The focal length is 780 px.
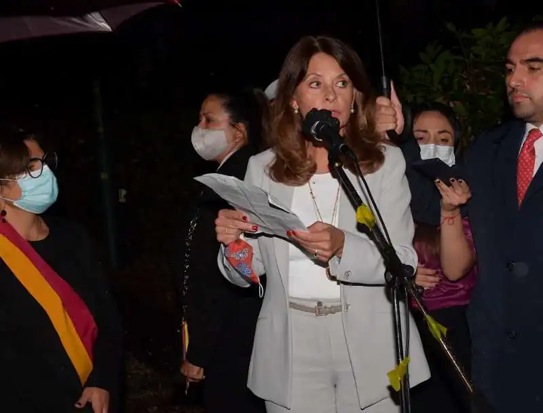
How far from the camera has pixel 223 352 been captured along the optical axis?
389 cm

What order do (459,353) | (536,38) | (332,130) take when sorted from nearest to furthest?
1. (332,130)
2. (536,38)
3. (459,353)

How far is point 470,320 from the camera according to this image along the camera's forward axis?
319 centimetres

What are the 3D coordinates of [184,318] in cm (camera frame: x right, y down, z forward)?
(-43, 56, 391)

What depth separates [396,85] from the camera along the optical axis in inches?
256

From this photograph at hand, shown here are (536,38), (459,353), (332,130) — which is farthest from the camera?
(459,353)

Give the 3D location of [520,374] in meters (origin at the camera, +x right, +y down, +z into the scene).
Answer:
(0.95, 0.64, 2.99)

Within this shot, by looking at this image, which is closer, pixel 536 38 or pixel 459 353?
pixel 536 38

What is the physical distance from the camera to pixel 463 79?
560cm

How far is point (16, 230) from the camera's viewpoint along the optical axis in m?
3.40

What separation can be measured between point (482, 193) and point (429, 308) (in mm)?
996

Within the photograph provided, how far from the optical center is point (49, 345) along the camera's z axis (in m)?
3.28

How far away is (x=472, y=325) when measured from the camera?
3176 millimetres

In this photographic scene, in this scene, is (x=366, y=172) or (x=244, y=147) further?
(x=244, y=147)

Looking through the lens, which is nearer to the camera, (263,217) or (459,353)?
(263,217)

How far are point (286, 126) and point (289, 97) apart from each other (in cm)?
12

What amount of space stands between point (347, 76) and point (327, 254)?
2.66 ft

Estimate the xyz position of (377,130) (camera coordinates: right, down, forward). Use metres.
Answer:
(0.45, -0.32, 3.28)

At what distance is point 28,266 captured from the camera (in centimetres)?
329

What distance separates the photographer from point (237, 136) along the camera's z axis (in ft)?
14.4

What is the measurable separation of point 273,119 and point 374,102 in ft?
1.42

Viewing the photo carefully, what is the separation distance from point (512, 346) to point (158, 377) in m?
4.43

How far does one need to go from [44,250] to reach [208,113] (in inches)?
54.9
